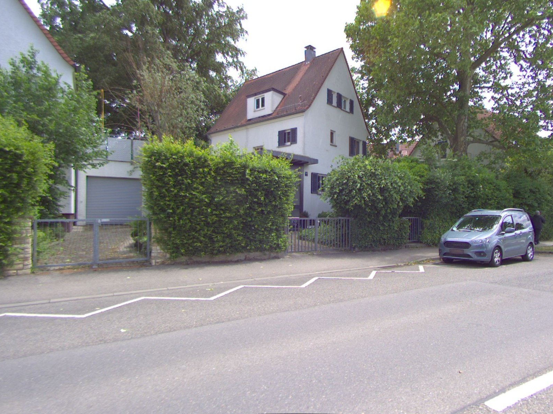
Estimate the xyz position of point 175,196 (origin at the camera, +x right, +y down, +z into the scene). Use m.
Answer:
(-2.65, -0.26, 9.12)

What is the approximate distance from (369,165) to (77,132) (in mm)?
9785

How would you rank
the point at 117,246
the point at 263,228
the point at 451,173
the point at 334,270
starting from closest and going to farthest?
1. the point at 334,270
2. the point at 263,228
3. the point at 117,246
4. the point at 451,173

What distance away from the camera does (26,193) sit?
25.7 ft

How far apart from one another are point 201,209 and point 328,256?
174 inches

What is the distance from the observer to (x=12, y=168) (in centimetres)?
751

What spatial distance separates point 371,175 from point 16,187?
10.1 metres

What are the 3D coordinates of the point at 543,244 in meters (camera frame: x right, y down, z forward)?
(12.51, 1.68, 15.16)

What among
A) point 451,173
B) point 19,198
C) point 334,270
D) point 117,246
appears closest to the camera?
point 19,198

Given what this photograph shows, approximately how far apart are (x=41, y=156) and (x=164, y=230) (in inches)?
120

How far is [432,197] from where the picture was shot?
14.2 m

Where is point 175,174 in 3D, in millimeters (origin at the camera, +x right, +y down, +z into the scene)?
(-2624, -821, 9117)

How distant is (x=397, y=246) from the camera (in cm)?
1345

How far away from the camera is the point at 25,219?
7859 millimetres

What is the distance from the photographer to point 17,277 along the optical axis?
24.9ft

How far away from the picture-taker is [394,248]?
1299cm

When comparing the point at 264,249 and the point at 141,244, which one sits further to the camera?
the point at 264,249

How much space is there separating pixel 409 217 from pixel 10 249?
1332 centimetres

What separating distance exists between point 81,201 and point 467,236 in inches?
656

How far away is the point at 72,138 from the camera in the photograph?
38.8ft

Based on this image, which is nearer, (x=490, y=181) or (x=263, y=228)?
(x=263, y=228)

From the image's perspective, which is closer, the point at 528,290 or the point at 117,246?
the point at 528,290

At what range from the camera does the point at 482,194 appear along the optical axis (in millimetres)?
15378
